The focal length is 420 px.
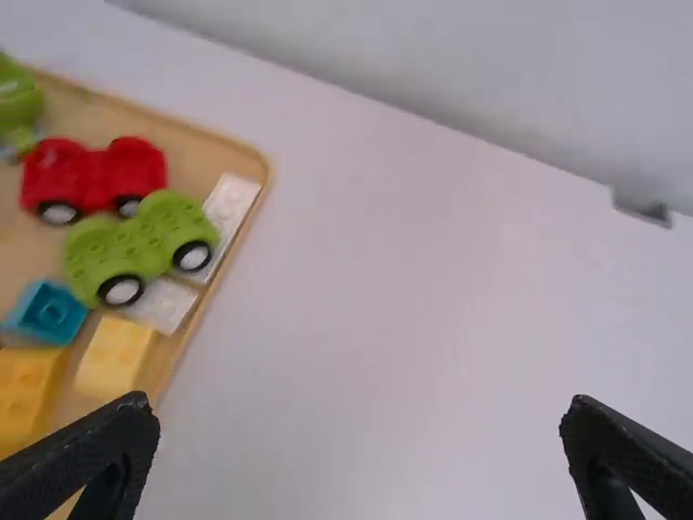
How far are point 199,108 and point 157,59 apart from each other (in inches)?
3.08

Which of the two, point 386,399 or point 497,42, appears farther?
point 497,42

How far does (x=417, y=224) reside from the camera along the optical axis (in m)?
0.374

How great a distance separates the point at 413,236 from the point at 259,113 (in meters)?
0.189

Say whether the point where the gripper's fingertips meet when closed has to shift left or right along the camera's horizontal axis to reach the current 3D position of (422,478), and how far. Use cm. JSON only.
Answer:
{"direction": "right", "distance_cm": 4.3}

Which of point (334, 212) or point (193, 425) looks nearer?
point (193, 425)

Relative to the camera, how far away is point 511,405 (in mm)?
311

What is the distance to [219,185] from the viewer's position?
336 mm

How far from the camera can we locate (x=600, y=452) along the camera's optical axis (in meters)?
0.081

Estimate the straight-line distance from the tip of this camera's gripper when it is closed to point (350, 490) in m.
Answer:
0.199

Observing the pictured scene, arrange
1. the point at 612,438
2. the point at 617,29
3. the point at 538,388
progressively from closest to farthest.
1. the point at 612,438
2. the point at 538,388
3. the point at 617,29

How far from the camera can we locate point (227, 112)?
0.394m

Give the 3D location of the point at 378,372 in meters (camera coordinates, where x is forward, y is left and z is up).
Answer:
(0.303, -0.016, -0.077)

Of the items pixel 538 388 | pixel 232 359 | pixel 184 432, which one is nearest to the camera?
pixel 184 432

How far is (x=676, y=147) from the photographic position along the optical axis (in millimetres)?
426

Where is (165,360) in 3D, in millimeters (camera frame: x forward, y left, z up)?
(274, 124, -63)

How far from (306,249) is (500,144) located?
0.270 meters

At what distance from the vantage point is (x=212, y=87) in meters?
0.405

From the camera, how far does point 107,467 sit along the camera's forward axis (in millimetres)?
79

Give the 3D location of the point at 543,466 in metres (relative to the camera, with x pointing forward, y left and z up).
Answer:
(0.294, -0.131, -0.142)

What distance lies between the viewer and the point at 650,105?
0.399 m

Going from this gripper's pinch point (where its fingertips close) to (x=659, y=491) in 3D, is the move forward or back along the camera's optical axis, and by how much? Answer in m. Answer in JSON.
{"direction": "back", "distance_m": 0.029}

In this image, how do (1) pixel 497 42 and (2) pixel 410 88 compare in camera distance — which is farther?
(2) pixel 410 88

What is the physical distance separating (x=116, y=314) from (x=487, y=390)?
0.871ft

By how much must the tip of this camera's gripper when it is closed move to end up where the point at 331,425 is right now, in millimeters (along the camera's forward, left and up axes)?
(185, 16, -72)

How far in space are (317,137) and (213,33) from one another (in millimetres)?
174

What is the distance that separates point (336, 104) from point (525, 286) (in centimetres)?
25.4
